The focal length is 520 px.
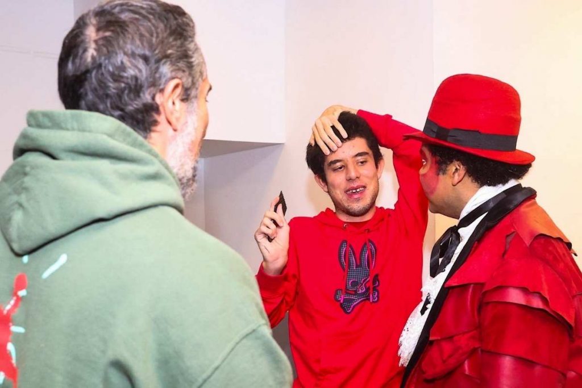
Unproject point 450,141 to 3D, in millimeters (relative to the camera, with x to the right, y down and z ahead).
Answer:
(361, -120, 1181)

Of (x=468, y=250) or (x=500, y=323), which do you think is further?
(x=468, y=250)

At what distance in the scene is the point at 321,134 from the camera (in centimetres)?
161

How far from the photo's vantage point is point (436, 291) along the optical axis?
118 cm

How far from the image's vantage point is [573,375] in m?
1.00

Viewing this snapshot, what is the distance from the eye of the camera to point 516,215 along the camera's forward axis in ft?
3.54

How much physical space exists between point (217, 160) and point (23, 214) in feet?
7.17

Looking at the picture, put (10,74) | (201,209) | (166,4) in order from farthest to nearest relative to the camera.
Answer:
(201,209), (10,74), (166,4)

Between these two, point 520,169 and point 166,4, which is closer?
point 166,4

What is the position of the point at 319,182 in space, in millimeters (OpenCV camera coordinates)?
(95, -40, 1733)

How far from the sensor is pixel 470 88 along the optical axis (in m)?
1.17

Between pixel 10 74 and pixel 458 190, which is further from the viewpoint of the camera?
pixel 10 74

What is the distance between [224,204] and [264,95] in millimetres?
751

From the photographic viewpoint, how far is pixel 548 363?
3.03ft

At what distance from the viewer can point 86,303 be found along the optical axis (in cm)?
59

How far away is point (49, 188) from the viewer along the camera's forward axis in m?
0.62

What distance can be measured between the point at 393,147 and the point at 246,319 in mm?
1097

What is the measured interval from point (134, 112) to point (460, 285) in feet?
2.39

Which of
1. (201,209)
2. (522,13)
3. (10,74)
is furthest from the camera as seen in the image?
(201,209)

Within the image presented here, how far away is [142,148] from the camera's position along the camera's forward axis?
65 cm

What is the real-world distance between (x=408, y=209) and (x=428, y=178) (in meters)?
0.35

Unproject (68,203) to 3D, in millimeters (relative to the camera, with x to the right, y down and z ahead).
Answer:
(-258, 11, 606)

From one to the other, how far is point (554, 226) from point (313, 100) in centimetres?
122
